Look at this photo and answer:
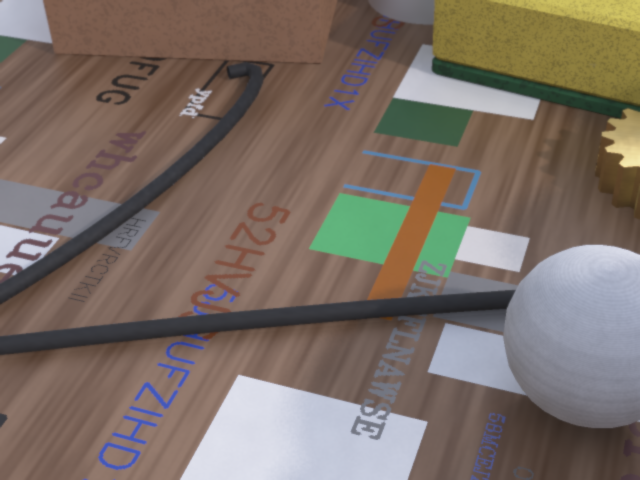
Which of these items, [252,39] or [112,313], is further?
[252,39]

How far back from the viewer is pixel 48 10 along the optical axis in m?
0.38

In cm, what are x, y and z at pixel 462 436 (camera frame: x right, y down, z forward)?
(3.4, 4.7, 24.3)

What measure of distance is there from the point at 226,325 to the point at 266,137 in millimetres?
95

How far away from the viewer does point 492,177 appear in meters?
0.32

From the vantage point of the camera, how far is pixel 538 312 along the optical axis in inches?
8.86

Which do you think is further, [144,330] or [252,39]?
[252,39]

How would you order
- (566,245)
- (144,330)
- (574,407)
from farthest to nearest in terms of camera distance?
(566,245)
(144,330)
(574,407)

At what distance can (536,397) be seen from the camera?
9.11 inches

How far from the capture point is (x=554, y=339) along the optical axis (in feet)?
0.72

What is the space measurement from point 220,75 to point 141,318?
5.13 inches

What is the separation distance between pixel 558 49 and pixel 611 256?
5.26 inches

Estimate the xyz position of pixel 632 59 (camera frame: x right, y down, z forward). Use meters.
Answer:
(0.102, -0.059, 0.330)

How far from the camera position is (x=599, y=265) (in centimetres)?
22.4

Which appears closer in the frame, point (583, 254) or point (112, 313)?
point (583, 254)

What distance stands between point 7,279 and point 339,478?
0.376 ft

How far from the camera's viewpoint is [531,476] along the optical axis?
233 millimetres

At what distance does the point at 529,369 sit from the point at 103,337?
11.2 cm

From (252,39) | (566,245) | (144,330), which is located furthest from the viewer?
(252,39)

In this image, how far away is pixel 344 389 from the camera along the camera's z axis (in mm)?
255

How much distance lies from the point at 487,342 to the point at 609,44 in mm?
123

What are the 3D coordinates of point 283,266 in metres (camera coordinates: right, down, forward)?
(-0.011, 0.008, 0.293)

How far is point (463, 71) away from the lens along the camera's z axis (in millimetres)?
365
